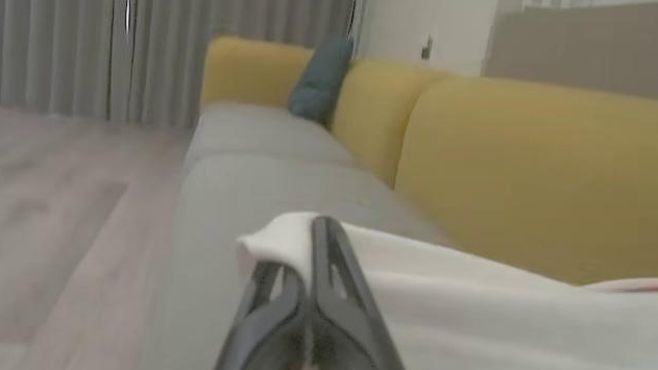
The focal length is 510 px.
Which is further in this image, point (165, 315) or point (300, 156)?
point (300, 156)

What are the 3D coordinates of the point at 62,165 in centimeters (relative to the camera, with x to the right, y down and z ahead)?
(-119.5, -8.9, 222.7)

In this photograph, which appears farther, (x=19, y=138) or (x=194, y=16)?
(x=194, y=16)

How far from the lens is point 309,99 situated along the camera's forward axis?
229.0 centimetres

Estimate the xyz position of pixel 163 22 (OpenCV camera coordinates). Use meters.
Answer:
(-1.088, -1.070, 3.310)

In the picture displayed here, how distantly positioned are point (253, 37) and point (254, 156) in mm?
2309

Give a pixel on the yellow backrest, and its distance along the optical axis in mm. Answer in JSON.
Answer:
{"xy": [628, 189], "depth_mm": 705}

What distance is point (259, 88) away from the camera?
102.42 inches

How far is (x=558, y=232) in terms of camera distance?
0.82m

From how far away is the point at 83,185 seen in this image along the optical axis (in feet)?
6.64

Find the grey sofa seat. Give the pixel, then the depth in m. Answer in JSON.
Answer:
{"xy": [242, 179], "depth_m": 1.134}

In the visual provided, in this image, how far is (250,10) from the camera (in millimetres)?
3418

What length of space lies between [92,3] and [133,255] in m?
2.37

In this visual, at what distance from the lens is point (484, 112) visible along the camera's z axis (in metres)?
1.13

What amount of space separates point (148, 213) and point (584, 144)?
1498mm

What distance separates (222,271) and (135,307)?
64.0 cm

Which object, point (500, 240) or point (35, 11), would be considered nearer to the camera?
point (500, 240)

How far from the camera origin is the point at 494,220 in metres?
1.01

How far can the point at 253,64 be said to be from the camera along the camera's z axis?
2.58 meters
